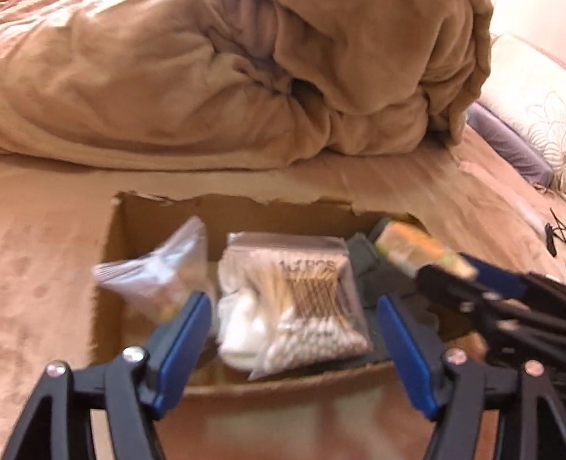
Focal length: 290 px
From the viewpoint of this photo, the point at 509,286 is 14.4 cm away.
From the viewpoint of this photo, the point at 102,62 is 21.5 cm away.
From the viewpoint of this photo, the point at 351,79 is 29.9 cm away.
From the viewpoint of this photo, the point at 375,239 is 23.5 cm away.
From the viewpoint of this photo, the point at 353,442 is 16.3 cm away.
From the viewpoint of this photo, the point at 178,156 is 31.1 cm away.
